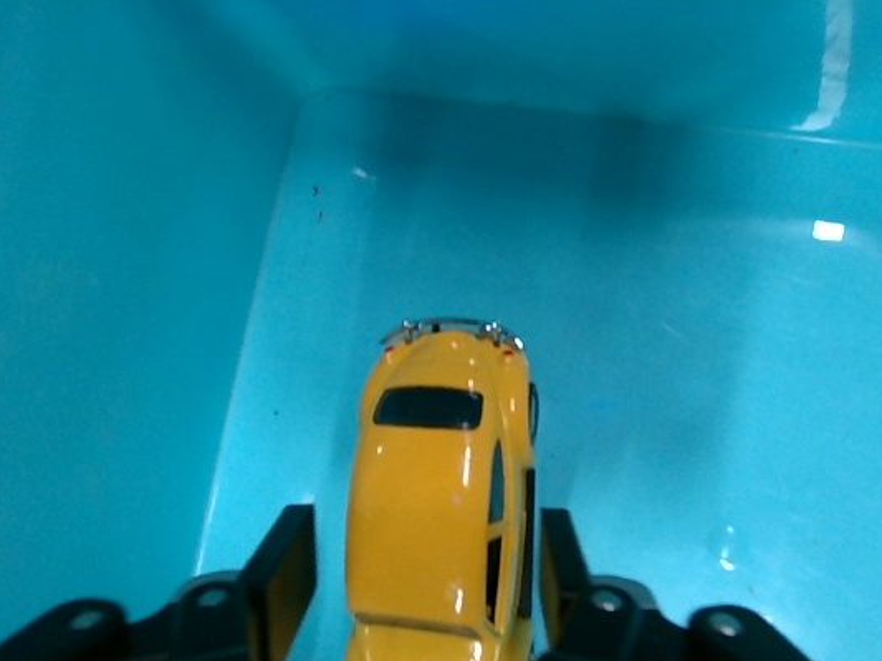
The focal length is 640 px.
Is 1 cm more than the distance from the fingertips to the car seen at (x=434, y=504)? No
